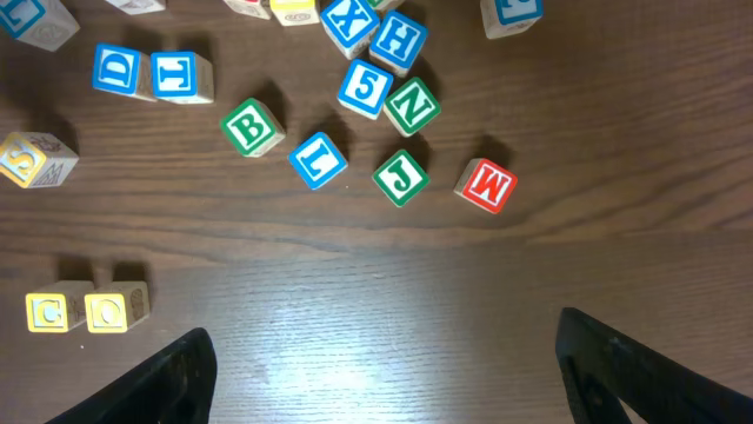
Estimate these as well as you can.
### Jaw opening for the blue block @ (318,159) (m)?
To grasp the blue block @ (318,159), the gripper must open about 0.031 m.

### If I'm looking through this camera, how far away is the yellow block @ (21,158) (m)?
The estimated depth of the yellow block @ (21,158) from the camera is 0.268 m.

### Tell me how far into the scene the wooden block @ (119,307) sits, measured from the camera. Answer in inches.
The camera sees the wooden block @ (119,307) at a depth of 11.1 in.

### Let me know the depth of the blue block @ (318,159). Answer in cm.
From the lens, the blue block @ (318,159) is about 26.6 cm away.

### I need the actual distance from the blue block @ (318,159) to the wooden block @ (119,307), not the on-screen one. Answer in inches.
The actual distance between the blue block @ (318,159) and the wooden block @ (119,307) is close to 7.3 in.

